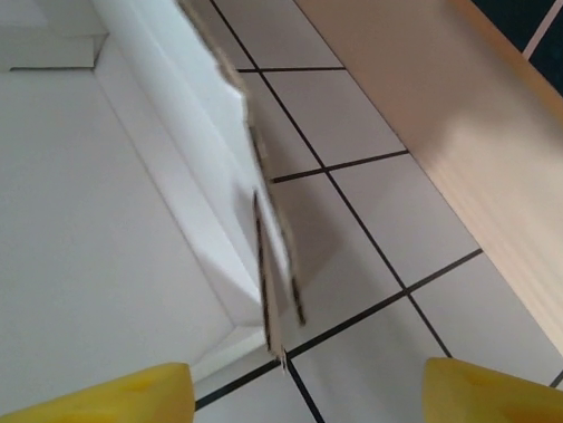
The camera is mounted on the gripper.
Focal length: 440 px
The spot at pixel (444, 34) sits 12.8 in from the camera.
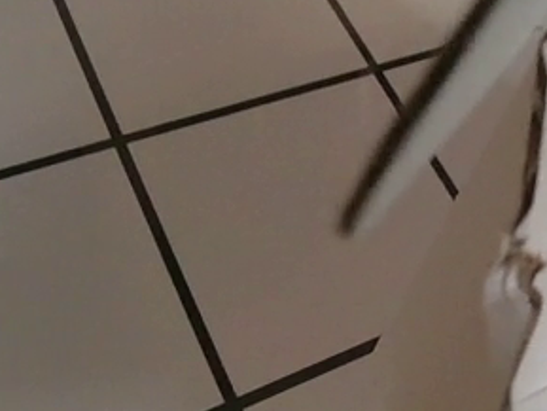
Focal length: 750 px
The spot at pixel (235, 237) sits 9.7 in from the camera.
